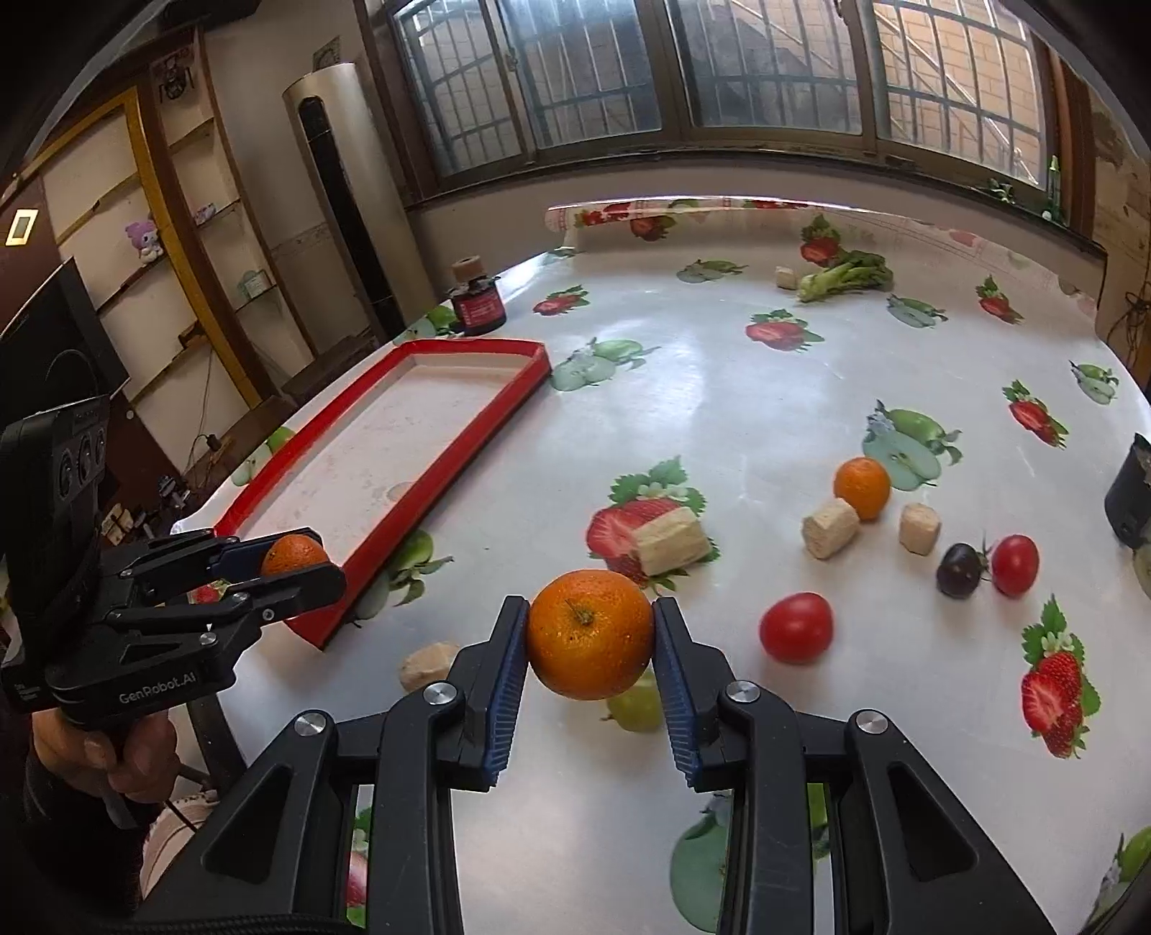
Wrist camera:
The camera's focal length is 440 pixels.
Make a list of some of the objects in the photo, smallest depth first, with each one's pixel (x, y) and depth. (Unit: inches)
green fruit: [639, 708]; 6.3 in
red tomato: [798, 628]; 6.5 in
beige food chunk: [431, 663]; 7.2 in
beige food chunk: [920, 526]; 7.3 in
beige food chunk: [825, 531]; 7.7 in
beige food chunk: [676, 538]; 8.3 in
green fruit: [908, 464]; 9.3 in
green fruit: [916, 426]; 10.1 in
green fruit: [416, 549]; 10.7 in
red and white tray: [364, 472]; 13.5 in
green fruit: [617, 351]; 15.5 in
beige food chunk: [786, 278]; 16.9 in
dark glass bottle: [478, 304]; 18.4 in

